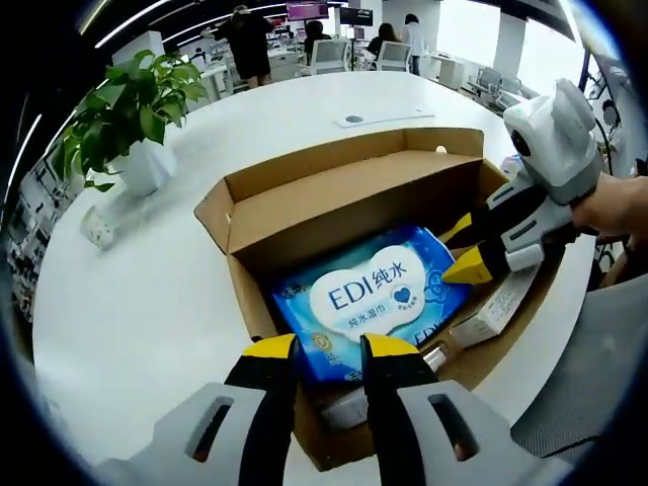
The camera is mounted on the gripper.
What distance is the blue wipes pack at [380, 296] from the camera at? (Unit: m)
=> 0.175
Find the distance between the spot at pixel [218, 108] and the camera. (Unit: m)
=> 0.605
i need the depth for the spot at pixel [275, 105]
(Unit: m)
=> 0.529
Give me the depth of the spot at pixel [492, 162]. (Unit: m)
=> 0.347
How far away from the viewer does the spot at pixel [190, 242] sit? (Unit: m)
=> 0.259
Guess how far the spot at pixel [225, 185] is from the lens. (Unit: m)
=> 0.241
The spot at pixel [306, 65] and the spot at pixel [200, 125]: which one is nearer to the camera?
=> spot at pixel [200, 125]
